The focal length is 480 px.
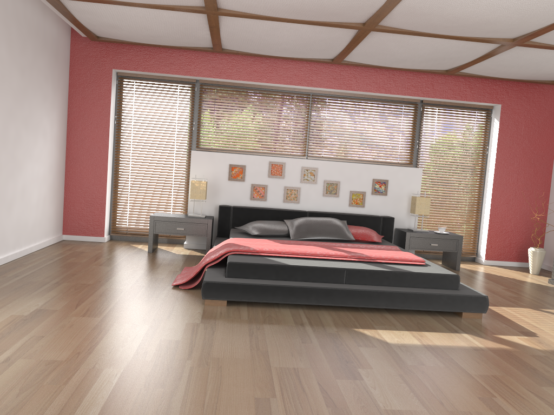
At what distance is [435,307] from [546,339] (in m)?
0.75

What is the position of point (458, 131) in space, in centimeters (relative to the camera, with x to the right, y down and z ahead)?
(243, -102, 642)

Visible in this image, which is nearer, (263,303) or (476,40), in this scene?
(263,303)

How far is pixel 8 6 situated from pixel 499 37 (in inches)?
171

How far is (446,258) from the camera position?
6.03 metres

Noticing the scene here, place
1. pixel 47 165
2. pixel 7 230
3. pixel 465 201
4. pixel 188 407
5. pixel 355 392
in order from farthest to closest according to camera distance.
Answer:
pixel 465 201, pixel 47 165, pixel 7 230, pixel 355 392, pixel 188 407

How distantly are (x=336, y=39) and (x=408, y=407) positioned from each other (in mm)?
3621

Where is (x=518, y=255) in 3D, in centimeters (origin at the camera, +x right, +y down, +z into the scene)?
(321, 64, 638)

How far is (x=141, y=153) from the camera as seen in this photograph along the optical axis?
19.8 feet

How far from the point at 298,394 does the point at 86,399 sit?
923mm

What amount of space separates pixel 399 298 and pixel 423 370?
3.40ft

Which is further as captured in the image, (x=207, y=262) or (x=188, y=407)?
(x=207, y=262)

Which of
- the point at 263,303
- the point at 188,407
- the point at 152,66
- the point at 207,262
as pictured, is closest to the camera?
the point at 188,407

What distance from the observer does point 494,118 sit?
20.8ft

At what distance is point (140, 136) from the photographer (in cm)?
602

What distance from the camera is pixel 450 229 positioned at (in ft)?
21.2

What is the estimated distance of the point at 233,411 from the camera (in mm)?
2009

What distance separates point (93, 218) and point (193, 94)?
198 cm

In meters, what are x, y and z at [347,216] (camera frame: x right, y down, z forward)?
(0.86, 0.11, 5.85)

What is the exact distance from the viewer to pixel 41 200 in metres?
5.15

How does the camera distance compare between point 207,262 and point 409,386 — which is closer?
point 409,386

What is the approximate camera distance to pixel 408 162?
6349 millimetres

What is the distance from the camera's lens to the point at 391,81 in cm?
605
